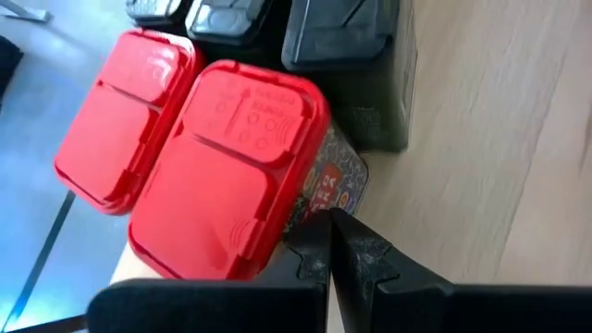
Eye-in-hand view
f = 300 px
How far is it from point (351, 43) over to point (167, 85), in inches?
~2.4 in

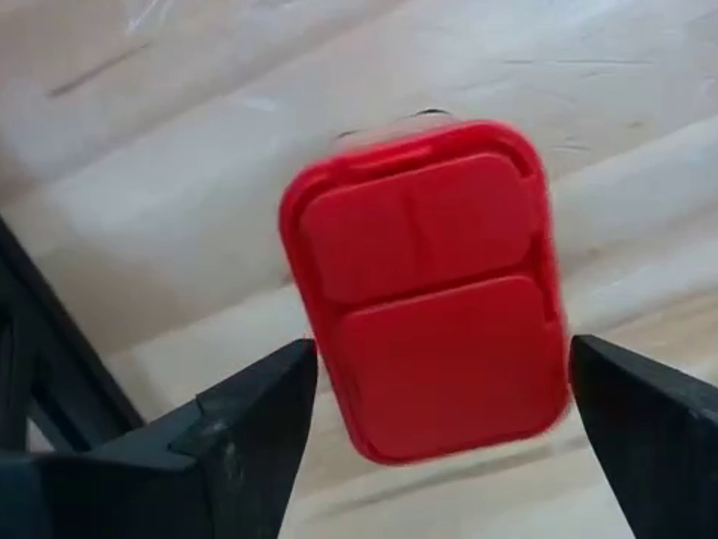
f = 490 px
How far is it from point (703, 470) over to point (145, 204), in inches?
~6.9 in

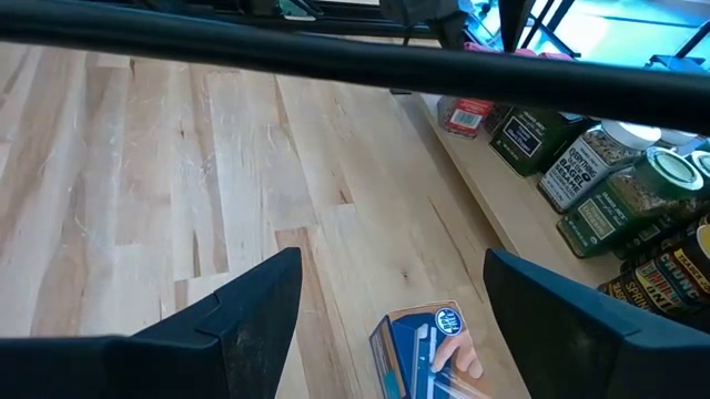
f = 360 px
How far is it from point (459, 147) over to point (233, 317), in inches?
~14.8 in

